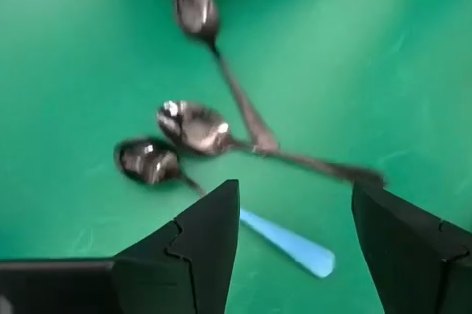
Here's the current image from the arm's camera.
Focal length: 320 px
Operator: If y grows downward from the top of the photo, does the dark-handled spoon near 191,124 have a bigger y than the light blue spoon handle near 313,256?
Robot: no
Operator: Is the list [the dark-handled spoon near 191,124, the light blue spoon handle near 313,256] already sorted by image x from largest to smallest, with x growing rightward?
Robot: no
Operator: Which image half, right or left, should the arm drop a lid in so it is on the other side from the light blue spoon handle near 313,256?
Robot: left
